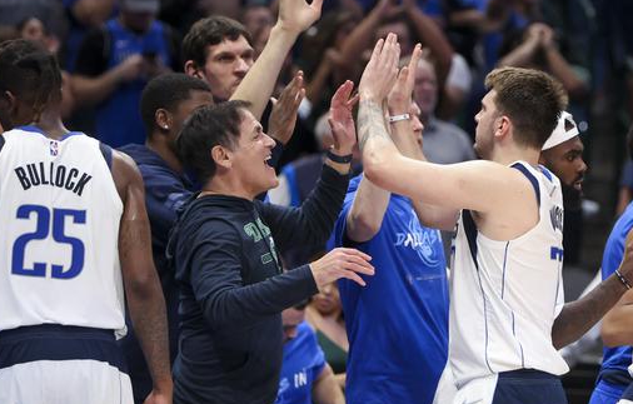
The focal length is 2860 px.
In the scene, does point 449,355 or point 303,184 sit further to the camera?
point 303,184

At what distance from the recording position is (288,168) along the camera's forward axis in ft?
61.1

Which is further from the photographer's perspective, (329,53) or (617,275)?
(329,53)

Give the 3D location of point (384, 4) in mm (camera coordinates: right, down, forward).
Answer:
(500, -1449, 20944)

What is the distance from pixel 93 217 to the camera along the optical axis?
32.6ft

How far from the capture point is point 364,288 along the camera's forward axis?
38.0 ft

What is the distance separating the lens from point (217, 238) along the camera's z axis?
10153mm

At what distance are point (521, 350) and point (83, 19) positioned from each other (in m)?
12.2

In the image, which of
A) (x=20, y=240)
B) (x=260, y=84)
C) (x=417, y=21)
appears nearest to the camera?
(x=20, y=240)

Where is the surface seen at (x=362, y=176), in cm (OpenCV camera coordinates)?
(19, -11, 1210)

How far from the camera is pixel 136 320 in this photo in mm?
10212

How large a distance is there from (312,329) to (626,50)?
965 cm

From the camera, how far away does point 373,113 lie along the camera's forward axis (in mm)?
10044

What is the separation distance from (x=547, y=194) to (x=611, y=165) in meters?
14.2

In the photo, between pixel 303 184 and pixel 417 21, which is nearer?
pixel 303 184

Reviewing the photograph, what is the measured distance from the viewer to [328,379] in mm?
15754

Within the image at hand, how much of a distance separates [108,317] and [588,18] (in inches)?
604

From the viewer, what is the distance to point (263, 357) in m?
10.4

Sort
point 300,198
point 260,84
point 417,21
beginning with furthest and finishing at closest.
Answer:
point 417,21
point 300,198
point 260,84

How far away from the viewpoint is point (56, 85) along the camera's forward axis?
10.3m

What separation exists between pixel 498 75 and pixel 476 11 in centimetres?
1503

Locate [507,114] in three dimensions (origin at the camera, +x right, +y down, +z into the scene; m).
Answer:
(0.67, -0.31, 10.02)

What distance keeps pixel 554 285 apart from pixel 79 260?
1647 mm
